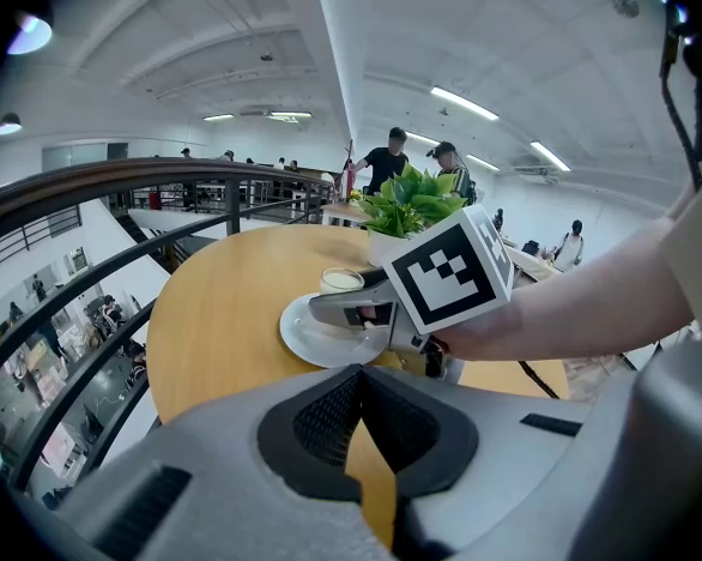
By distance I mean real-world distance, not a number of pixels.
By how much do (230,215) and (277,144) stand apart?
563.9 centimetres

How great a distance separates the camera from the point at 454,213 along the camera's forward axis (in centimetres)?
9.1

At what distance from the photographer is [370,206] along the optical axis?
16.95 inches

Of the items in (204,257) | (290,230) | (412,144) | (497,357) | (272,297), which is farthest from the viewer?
(412,144)

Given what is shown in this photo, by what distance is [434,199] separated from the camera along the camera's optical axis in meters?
0.350

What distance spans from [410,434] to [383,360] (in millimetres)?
161

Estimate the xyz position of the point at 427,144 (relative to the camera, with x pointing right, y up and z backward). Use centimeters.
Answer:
(226.0, 412.6, -442.0)

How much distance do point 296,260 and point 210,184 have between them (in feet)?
14.019

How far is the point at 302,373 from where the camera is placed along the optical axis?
188mm

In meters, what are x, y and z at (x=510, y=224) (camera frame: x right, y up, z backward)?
(5.333, 1.867, -4.660)

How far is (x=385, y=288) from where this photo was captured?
0.154 meters

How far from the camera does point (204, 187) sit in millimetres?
3050

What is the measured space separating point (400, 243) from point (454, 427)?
434mm

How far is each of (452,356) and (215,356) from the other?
0.257 metres

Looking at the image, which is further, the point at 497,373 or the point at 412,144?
the point at 412,144

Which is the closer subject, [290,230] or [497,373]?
[497,373]

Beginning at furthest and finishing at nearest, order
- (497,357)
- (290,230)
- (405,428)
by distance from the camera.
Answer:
1. (290,230)
2. (497,357)
3. (405,428)

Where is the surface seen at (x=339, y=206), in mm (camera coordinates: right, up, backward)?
(-114, 712, -1672)

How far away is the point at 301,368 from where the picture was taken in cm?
19.3

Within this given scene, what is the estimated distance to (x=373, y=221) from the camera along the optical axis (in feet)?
1.462

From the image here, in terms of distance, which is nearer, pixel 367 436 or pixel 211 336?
pixel 367 436

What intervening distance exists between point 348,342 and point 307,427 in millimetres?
177

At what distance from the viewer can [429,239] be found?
0.103 meters
